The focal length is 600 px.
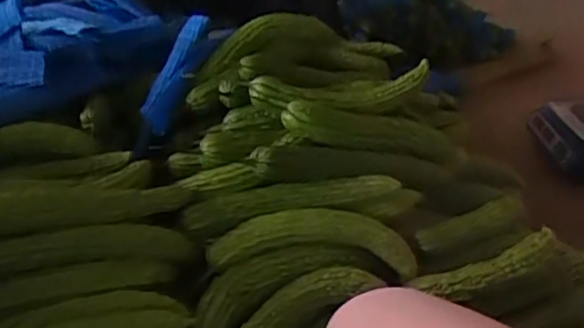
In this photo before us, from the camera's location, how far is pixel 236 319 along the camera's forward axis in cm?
67.4

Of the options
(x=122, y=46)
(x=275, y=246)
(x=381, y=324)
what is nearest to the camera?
(x=381, y=324)

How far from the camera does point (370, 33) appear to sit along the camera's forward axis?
1827 millimetres

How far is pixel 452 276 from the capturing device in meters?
0.683

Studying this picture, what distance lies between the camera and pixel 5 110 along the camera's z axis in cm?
78.6

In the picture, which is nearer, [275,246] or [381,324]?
[381,324]

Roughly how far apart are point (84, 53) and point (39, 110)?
97mm

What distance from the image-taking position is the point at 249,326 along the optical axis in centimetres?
63.0

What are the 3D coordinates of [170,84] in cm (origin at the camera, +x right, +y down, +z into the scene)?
(-16.7, -10.9, 82.2)

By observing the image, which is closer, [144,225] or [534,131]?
[144,225]

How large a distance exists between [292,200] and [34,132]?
1.156ft

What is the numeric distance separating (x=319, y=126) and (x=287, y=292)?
20.4cm

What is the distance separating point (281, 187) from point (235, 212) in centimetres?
6.3

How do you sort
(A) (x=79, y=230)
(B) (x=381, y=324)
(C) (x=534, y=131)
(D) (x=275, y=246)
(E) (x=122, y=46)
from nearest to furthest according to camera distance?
(B) (x=381, y=324)
(A) (x=79, y=230)
(D) (x=275, y=246)
(E) (x=122, y=46)
(C) (x=534, y=131)

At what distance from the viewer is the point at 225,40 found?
0.905 meters

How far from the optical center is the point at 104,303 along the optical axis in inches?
24.95

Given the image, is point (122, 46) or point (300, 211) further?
point (122, 46)

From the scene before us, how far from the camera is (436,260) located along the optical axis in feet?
2.393

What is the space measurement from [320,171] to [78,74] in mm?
424

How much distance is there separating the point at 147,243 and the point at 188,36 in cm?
33.0

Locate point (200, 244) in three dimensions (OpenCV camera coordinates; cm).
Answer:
(-11.0, 9.6, 71.8)

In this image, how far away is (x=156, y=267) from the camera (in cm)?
69.1

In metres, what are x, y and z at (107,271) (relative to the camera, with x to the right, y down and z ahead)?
(-0.202, 0.118, 0.655)
